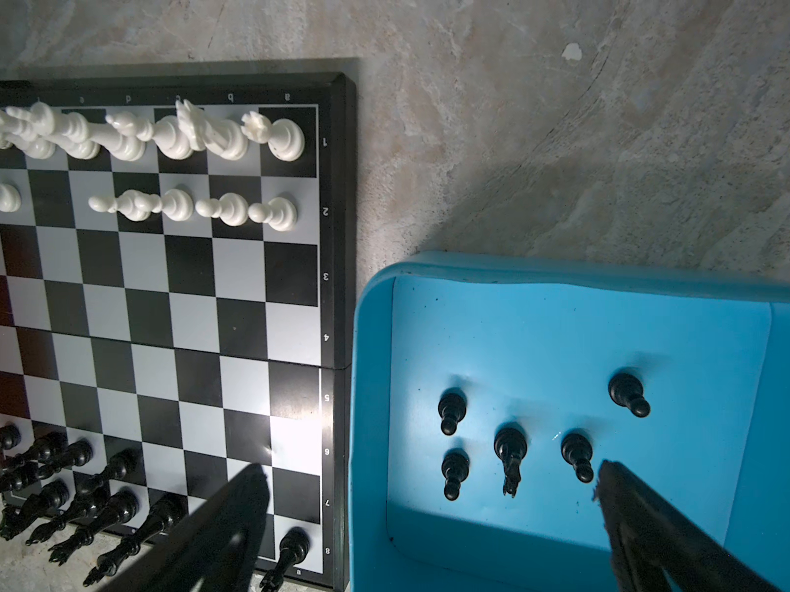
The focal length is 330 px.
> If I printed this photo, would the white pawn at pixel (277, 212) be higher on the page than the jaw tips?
Yes.
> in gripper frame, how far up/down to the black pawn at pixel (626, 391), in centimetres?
Shift 2.7 centimetres down.
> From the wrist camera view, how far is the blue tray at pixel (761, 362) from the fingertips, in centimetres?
It measures 17.3 centimetres.
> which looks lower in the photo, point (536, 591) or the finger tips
Point (536, 591) is lower in the photo.
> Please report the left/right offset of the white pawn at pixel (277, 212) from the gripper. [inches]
2.9 inches to the left or so.
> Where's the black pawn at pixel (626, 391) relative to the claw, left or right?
Right, as far as I can tell.
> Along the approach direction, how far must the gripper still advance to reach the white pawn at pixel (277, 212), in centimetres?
The white pawn at pixel (277, 212): 10.4 centimetres.
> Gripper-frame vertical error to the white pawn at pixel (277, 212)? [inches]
You'd move 1.8 inches up.
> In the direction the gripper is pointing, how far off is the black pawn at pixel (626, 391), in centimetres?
Approx. 6.2 centimetres.
